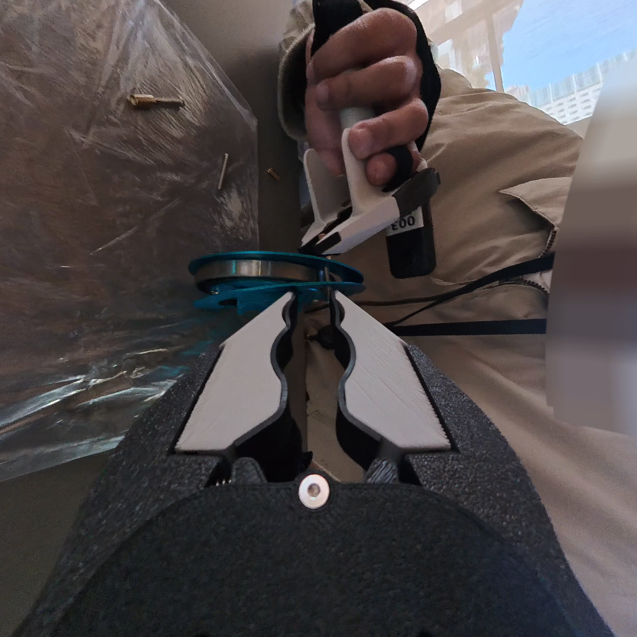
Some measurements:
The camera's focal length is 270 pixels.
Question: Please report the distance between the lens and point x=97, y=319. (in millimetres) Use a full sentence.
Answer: Point x=97, y=319 lies at roughly 148 mm from the camera.

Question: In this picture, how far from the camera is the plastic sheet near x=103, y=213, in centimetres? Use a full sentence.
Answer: From the viewpoint of this photo, the plastic sheet near x=103, y=213 is 15.6 cm away.

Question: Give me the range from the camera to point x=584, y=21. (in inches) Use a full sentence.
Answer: Point x=584, y=21 lies at roughly 56.1 in from the camera.

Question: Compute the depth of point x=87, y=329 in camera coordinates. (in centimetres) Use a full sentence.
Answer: In camera coordinates, point x=87, y=329 has a depth of 14.4 cm.

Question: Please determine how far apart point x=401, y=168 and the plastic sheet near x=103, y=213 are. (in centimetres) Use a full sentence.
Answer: distance from point x=401, y=168 to the plastic sheet near x=103, y=213 is roughly 18.3 cm

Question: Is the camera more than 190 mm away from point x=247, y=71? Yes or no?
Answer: yes

